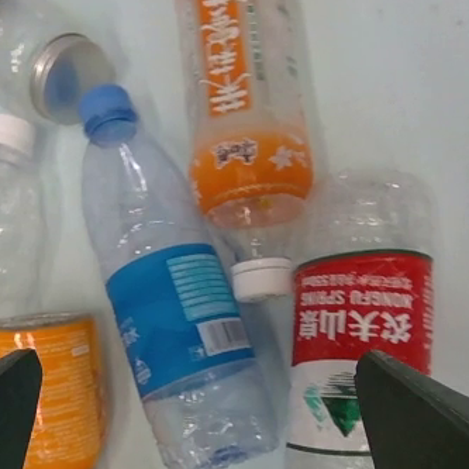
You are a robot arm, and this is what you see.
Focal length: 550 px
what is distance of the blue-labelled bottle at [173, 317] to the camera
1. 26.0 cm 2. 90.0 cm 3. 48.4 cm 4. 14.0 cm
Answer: 1
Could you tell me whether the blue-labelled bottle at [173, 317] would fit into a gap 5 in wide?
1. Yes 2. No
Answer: 1
